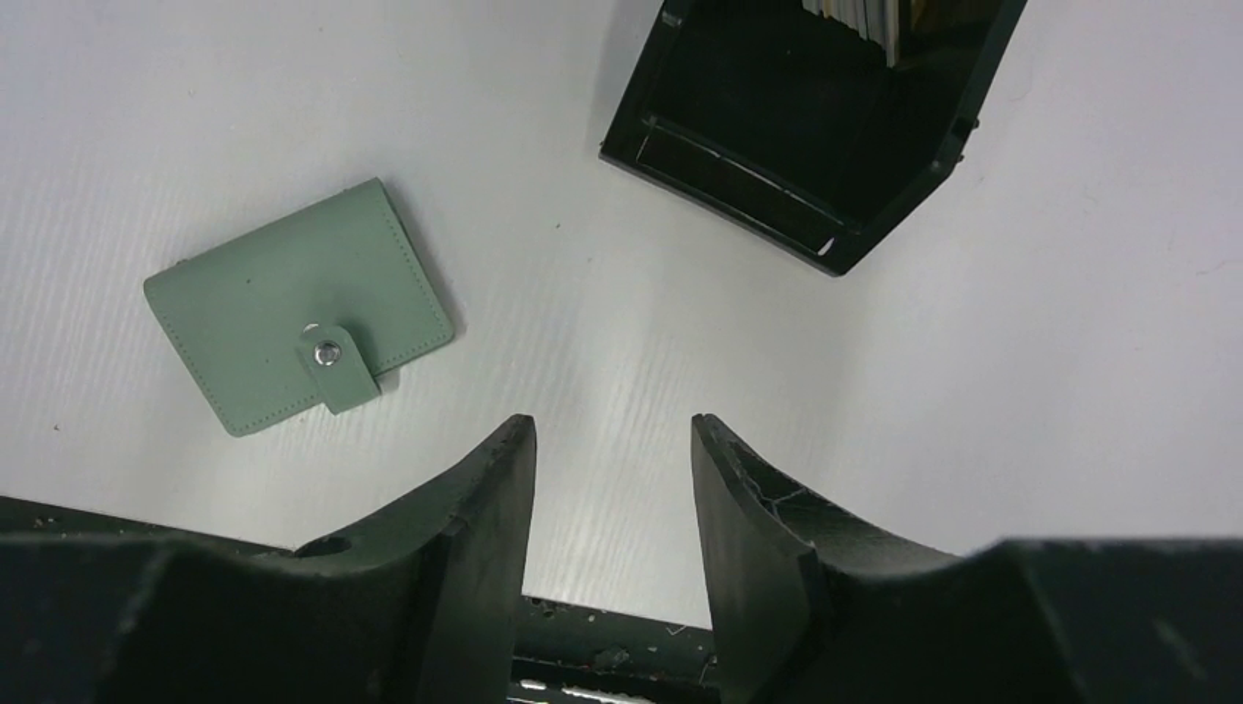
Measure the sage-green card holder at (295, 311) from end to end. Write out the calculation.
True size ≈ 10.3 cm
Endpoints: (191, 372), (417, 261)
Size in the image = √((417 - 191)² + (372 - 261)²) = 252 px
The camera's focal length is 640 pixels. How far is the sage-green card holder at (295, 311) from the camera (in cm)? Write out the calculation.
Depth = focal length × true size / size in the image = 640 × 10.3 / 252 = 26.2 cm
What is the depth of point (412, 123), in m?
0.279
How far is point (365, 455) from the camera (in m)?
0.286
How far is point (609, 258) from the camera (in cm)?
29.4
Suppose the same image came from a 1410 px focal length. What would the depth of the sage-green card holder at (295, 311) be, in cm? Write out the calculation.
Depth = focal length × true size / size in the image = 1410 × 10.3 / 252 = 57.6 cm
